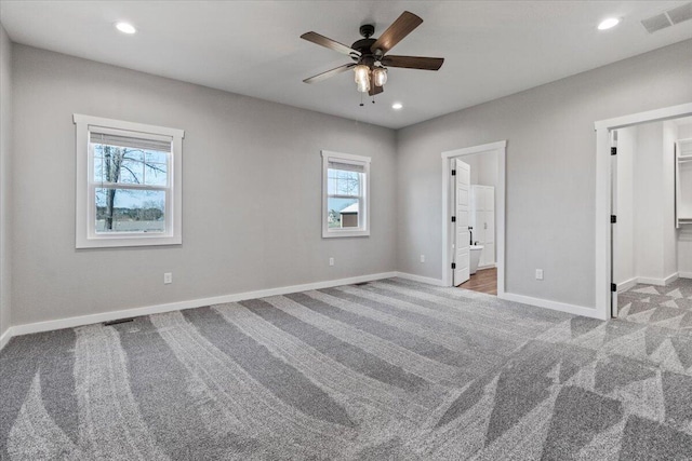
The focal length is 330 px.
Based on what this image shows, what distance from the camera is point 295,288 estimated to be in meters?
4.97

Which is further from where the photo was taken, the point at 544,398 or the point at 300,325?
the point at 300,325

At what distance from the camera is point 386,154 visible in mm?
6109

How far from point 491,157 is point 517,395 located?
7.04 meters

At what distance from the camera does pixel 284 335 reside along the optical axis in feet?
10.4

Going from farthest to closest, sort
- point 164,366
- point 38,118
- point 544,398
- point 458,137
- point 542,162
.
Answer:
point 458,137 → point 542,162 → point 38,118 → point 164,366 → point 544,398

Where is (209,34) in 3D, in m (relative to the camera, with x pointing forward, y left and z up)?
(2.98, 1.24, 1.79)

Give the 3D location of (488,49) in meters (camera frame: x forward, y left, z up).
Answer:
(3.22, -1.40, 1.79)

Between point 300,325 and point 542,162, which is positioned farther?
point 542,162

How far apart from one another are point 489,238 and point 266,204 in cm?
558

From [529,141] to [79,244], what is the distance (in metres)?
5.39

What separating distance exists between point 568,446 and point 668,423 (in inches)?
27.1

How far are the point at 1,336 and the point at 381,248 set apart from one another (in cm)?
488

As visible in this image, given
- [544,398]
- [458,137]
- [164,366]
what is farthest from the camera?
[458,137]

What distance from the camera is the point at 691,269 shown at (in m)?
5.75

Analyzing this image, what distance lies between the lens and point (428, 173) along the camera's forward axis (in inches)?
222

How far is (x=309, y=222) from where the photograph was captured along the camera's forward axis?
514 centimetres

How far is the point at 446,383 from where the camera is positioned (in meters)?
2.23

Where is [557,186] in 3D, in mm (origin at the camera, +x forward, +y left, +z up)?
(3994, -2580, 541)

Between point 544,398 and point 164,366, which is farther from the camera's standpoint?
point 164,366

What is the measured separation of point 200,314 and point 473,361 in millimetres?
2983

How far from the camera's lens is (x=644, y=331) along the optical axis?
10.5 feet

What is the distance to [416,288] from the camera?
521cm
